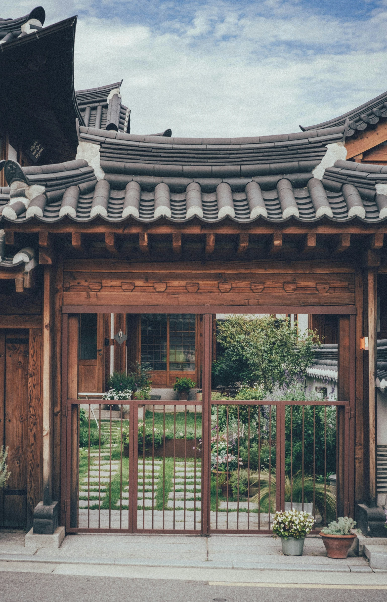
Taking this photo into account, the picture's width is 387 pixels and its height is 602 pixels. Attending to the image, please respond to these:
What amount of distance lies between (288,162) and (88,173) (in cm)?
246

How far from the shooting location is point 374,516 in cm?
528

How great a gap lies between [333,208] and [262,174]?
1142 millimetres

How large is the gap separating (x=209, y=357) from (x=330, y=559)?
8.48ft

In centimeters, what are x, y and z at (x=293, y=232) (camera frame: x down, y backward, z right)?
(-74, -506, 108)

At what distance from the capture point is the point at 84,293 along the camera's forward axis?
5.74 metres

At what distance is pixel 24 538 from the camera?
5.58m

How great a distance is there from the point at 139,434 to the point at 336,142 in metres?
6.65

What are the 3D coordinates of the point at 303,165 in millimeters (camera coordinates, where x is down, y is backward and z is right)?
(-1652, -5715, 1339)

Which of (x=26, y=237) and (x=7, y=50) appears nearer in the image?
(x=26, y=237)

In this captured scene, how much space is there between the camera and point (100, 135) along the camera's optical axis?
6.04 meters

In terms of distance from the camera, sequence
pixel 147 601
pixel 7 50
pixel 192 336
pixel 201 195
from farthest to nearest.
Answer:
1. pixel 192 336
2. pixel 7 50
3. pixel 201 195
4. pixel 147 601

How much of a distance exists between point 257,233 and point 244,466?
490 centimetres

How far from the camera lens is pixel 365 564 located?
5.09 m

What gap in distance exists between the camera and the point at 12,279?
5699 millimetres

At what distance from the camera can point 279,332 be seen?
10320mm

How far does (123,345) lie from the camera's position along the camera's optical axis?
16109 millimetres

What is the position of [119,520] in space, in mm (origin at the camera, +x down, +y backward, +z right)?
(3013, -6449, -1021)

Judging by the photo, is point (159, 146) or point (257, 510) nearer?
point (159, 146)

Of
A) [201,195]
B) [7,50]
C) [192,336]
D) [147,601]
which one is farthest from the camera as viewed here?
[192,336]

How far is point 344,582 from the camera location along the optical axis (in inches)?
187

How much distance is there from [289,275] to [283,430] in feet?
6.10
